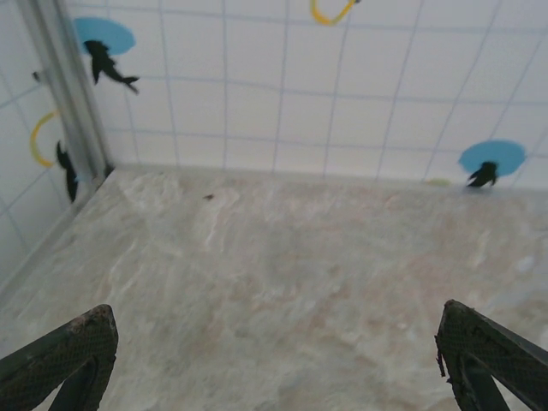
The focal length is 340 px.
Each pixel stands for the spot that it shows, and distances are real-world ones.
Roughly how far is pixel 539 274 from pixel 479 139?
19.7 cm

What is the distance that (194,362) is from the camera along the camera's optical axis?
262 millimetres

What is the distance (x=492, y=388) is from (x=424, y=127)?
0.427 meters

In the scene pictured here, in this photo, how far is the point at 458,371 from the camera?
0.085 meters

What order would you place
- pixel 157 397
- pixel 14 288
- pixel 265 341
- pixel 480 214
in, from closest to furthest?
pixel 157 397
pixel 265 341
pixel 14 288
pixel 480 214

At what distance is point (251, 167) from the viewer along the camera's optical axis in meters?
0.506

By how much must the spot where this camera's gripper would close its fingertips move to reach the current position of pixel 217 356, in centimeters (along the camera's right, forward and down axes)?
(-4.6, 17.1, 8.6)

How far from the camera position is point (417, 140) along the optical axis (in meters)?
0.463

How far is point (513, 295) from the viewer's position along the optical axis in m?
0.321

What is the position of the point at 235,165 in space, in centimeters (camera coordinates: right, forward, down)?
(-5.7, 50.6, -6.2)

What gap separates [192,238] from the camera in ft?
1.212

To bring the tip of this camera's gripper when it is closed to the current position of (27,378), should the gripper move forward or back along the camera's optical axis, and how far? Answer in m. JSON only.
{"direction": "back", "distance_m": 0.033}

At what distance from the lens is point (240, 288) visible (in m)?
0.320

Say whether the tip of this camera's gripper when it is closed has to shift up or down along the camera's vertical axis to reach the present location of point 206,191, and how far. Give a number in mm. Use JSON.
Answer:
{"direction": "up", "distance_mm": 53}

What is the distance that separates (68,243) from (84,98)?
0.650 feet

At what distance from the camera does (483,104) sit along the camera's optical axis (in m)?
0.425

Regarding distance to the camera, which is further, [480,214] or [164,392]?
[480,214]

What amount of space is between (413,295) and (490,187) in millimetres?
287

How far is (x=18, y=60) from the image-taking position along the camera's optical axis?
36.1 cm

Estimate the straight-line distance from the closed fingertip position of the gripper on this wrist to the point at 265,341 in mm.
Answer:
199

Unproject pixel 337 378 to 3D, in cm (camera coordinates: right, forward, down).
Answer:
(5.0, 25.6, 13.1)

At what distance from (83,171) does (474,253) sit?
20.44 inches

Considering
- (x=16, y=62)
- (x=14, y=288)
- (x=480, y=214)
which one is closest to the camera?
(x=14, y=288)

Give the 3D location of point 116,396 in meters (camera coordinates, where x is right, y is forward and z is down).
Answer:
(-0.114, 0.241, 0.137)

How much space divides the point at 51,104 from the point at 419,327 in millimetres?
484

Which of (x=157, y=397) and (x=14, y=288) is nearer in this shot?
(x=157, y=397)

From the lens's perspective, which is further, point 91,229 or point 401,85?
point 401,85
